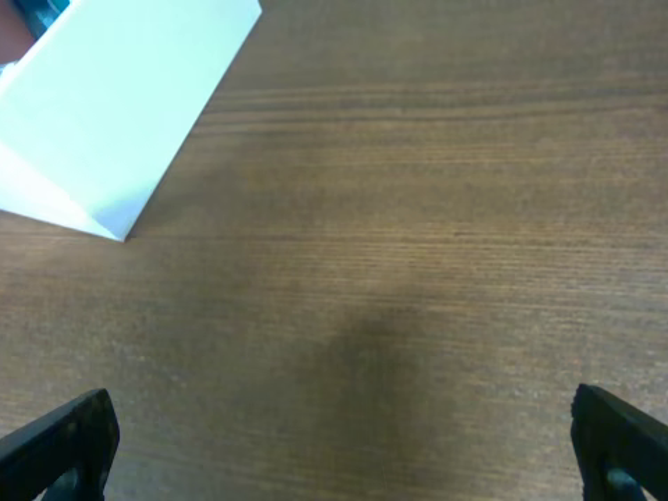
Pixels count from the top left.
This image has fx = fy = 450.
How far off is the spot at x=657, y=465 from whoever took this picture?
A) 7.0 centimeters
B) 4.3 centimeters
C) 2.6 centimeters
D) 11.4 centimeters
A
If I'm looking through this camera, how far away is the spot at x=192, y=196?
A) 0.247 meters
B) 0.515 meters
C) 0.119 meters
A
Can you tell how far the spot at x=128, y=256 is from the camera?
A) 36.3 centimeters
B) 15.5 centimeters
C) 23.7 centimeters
C
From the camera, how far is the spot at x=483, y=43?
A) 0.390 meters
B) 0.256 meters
B
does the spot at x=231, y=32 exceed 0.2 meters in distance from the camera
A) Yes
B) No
A
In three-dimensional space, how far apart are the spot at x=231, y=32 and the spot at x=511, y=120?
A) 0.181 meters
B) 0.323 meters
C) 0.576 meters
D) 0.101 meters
A
